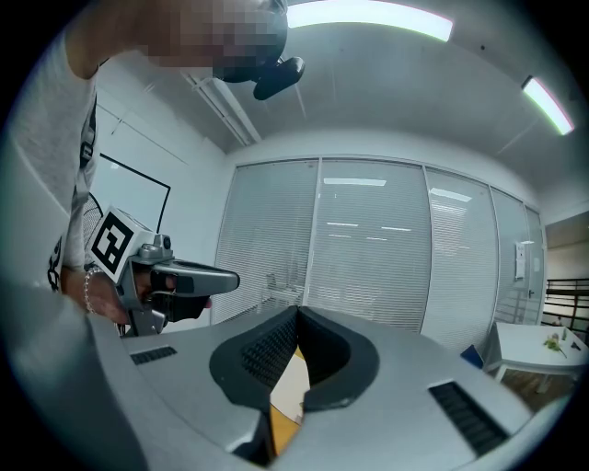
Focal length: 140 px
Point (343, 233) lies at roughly 126.6 cm from the camera.
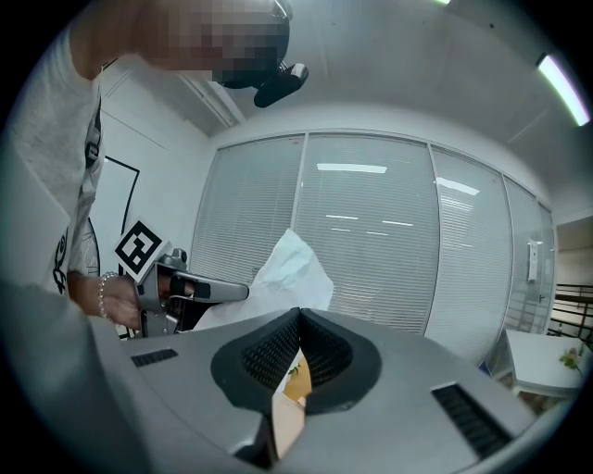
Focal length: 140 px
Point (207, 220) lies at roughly 140.8 cm from the camera.
